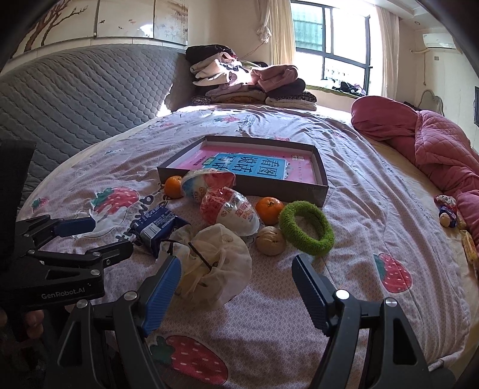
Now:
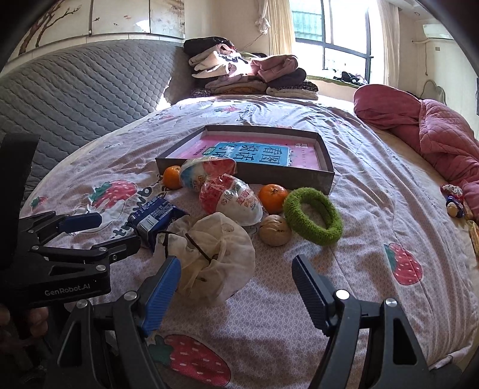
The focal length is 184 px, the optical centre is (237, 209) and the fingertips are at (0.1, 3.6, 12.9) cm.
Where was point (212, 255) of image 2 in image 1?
[212, 263]
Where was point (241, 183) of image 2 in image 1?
[239, 196]
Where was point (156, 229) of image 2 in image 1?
[159, 237]
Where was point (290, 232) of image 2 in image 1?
[285, 242]
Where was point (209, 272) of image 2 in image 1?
[210, 278]
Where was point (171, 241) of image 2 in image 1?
[175, 249]
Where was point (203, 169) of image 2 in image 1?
[203, 181]
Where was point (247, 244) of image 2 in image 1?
[245, 253]
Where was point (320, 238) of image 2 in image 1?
[312, 249]
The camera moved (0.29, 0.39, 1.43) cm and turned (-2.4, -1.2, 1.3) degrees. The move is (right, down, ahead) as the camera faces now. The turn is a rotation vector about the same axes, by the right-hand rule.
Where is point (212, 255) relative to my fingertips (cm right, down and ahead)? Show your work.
Same point in image 1: (212, 263)
Lens distortion: small
With the camera's turn undone = (212, 263) rotated by (2.4, 1.2, -1.3) degrees = (217, 255)
Disparity in x = 217 - 212 = 5 px, too small to triangulate
Depth by eye ≈ 13.4 cm
Right of the camera ≈ -1.9 cm
Down from the camera ≈ 3.5 cm
From the fingertips = (right, down, depth) - fingertips = (-1.9, 3.5, 13.4) - (0.1, 3.6, 12.9) = (-2.0, -0.1, 0.5) cm
Between the fingers? maybe
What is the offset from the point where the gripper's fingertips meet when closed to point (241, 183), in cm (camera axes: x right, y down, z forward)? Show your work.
Same point in image 1: (239, 196)
Lens distortion: small
With the camera's turn undone = (239, 196) rotated by (2.4, 1.2, -1.3) degrees = (242, 188)
Disparity in y = 188 - 183 = 5 px, too small to triangulate
Depth by eye ≈ 19.4 cm
Right of the camera = (x - centre x) × depth / focal length = (241 - 237) × 19.4 / 184 = 0.4 cm
Down from the camera = (y - centre y) × depth / focal length = (183 - 209) × 19.4 / 184 = -2.7 cm
From the fingertips = (right, down, depth) - fingertips = (0.4, -2.7, 19.4) - (0.1, 3.6, 12.9) = (0.3, -6.3, 6.5) cm
Between the fingers? no
